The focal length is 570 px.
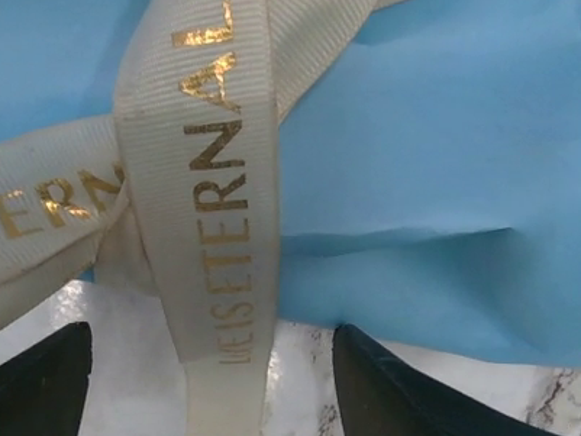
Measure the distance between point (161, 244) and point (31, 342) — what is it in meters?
0.10

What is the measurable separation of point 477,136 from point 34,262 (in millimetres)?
89

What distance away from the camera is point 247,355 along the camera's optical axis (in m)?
0.15

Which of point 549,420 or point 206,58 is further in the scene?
point 549,420

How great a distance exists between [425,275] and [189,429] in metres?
0.10

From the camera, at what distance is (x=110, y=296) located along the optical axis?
0.555ft

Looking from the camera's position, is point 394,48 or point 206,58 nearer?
point 206,58

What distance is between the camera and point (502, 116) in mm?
120

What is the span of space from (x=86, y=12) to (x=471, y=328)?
120mm

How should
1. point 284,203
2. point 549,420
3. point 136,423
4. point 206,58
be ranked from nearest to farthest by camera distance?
point 206,58, point 284,203, point 136,423, point 549,420

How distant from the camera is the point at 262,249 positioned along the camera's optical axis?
10.8 cm

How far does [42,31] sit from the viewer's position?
0.10 metres

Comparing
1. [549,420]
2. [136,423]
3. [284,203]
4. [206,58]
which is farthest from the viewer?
[549,420]

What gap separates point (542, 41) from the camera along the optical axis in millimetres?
124

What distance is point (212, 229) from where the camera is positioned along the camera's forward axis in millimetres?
102

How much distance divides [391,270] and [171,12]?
81 mm

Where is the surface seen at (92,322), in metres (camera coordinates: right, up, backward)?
(-0.062, -0.033, -0.171)

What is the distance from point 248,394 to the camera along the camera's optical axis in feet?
0.61

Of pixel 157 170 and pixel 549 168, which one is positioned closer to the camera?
pixel 157 170

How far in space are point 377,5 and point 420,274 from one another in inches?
2.50

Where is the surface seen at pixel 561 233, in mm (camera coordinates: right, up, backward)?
(56, -4, -124)

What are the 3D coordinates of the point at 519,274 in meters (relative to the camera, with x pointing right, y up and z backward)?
(0.049, -0.012, -0.127)

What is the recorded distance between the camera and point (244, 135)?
0.301 feet
